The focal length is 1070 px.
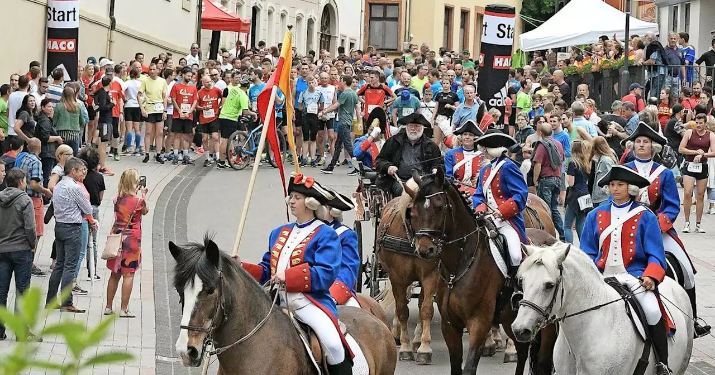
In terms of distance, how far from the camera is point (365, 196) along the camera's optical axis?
1283 cm

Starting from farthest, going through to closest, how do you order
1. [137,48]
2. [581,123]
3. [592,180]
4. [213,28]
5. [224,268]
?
1. [213,28]
2. [137,48]
3. [581,123]
4. [592,180]
5. [224,268]

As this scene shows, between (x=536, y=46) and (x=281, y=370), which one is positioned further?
(x=536, y=46)

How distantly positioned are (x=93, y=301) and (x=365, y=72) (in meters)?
16.4

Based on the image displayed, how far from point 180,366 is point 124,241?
1.74 m

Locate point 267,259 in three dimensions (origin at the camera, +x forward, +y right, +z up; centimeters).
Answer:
(641, -54, -43)

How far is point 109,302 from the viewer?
11.1 meters

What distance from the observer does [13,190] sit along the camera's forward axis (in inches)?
404

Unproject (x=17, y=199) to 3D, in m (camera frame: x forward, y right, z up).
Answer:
(10.20, -3.25, -0.11)

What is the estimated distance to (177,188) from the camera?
20453mm

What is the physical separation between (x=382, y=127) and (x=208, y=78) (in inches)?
422

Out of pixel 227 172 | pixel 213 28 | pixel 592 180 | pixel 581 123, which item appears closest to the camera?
pixel 592 180

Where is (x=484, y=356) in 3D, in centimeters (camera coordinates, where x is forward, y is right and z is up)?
(1041, 123, -165)

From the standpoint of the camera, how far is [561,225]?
639 inches

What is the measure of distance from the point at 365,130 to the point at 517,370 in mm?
6245

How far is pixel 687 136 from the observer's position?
1828 cm

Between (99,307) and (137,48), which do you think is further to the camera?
(137,48)

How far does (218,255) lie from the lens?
5.04 m

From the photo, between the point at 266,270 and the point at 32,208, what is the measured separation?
15.3 ft

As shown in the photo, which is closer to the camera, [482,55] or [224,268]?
[224,268]

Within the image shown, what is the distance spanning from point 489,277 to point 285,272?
3.57 meters

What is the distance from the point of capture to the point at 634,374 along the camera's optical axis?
697 cm

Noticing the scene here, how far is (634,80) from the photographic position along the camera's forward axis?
86.1 ft
